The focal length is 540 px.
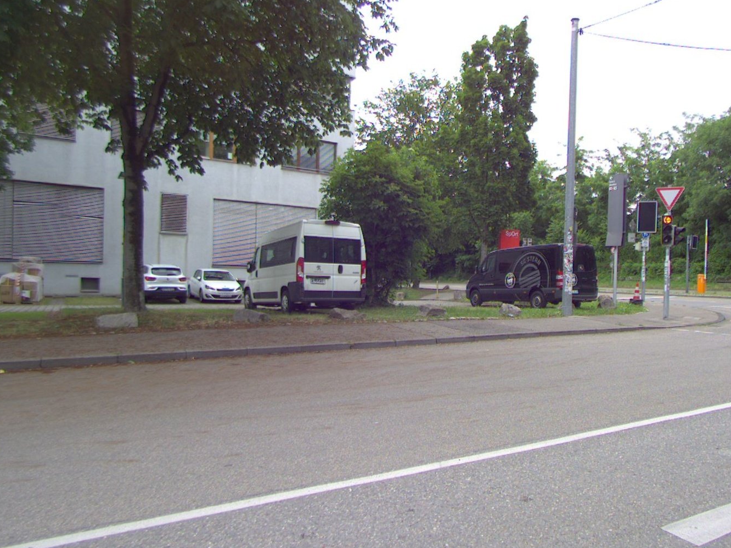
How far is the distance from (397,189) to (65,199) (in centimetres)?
1727

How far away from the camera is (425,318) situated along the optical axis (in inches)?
543

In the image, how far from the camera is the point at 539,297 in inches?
745

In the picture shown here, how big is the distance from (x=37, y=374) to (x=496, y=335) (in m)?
8.59

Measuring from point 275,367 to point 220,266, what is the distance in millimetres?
18943

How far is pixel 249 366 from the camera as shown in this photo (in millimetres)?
8244

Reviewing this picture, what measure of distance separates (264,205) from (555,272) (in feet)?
57.1

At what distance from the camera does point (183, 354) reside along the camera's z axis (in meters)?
9.11

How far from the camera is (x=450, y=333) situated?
1169 cm

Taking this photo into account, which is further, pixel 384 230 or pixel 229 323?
pixel 384 230

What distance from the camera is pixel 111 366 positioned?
812 cm

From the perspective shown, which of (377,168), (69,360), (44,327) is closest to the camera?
(69,360)

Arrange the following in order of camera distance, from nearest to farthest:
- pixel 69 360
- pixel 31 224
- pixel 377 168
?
pixel 69 360, pixel 377 168, pixel 31 224

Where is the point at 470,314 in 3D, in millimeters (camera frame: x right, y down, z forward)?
(2974, 1100, 15039)

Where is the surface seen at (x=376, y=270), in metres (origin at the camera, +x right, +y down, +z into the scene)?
(0.40, -0.13, 18.37)

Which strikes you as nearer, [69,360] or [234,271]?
[69,360]

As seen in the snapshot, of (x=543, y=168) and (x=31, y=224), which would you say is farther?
(x=543, y=168)

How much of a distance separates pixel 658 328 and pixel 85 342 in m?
13.1

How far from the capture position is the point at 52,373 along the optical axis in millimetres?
7572

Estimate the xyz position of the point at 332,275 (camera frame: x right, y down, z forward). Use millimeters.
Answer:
(-861, 27, 14591)

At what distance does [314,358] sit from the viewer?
8.97 m

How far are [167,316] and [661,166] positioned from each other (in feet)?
165

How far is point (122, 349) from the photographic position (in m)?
8.78
